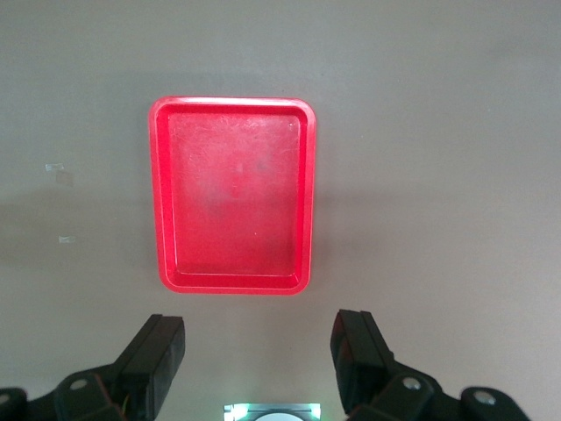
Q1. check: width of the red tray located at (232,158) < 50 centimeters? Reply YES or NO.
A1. YES

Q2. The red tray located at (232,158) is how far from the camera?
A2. about 57.3 centimeters

